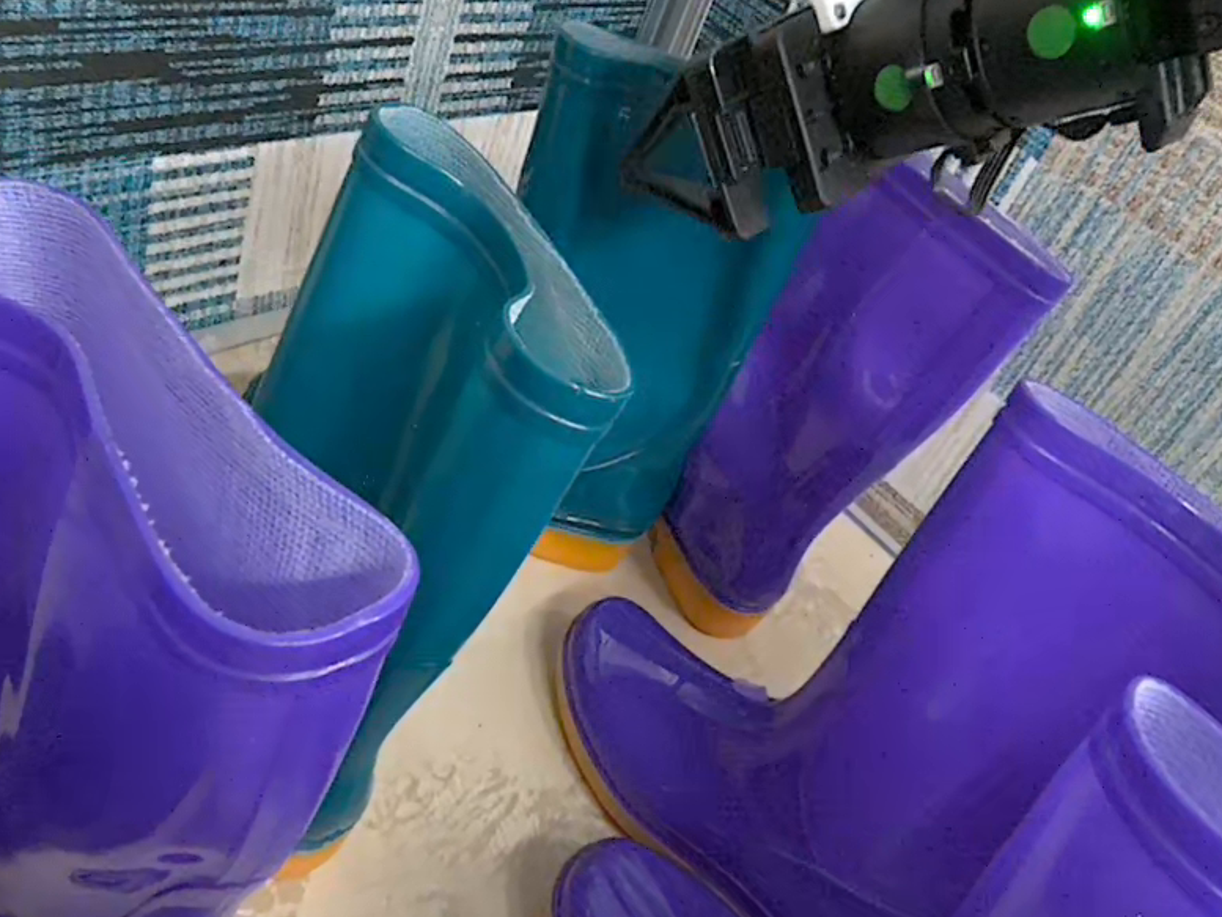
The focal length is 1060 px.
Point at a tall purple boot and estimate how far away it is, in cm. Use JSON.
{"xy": [927, 288], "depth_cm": 52.3}
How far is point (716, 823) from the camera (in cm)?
49.8
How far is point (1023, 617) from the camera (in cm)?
40.9
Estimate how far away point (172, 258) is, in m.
0.648
